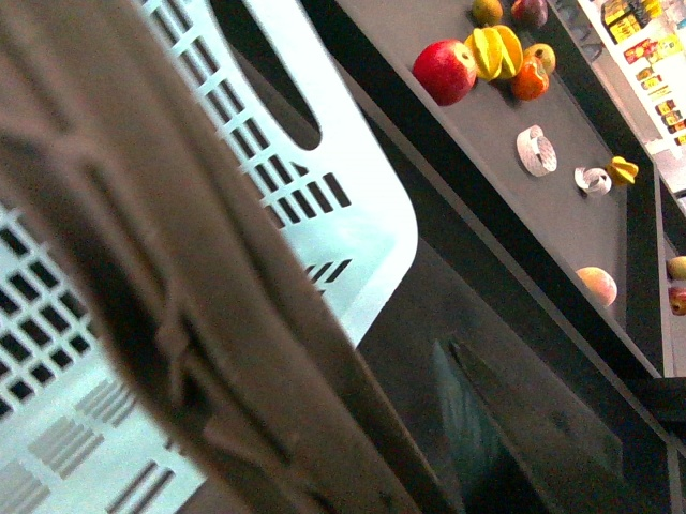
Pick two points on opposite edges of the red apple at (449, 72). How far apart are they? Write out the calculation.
Physical span ≈ 9.3 cm
Opposite edges: (427, 46), (467, 93)
Span in pixels = sqrt((467 - 427)^2 + (93 - 46)^2) = 62 px
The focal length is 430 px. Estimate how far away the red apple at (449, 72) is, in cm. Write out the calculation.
Depth = focal length * physical span / span in pixels = 430 * 9.3 / 62 = 64.5 cm
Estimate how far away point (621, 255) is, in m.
1.072
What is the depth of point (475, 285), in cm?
61.6
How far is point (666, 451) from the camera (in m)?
0.744
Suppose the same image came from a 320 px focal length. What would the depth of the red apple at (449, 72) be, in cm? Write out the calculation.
Depth = focal length * physical span / span in pixels = 320 * 9.3 / 62 = 48.0 cm
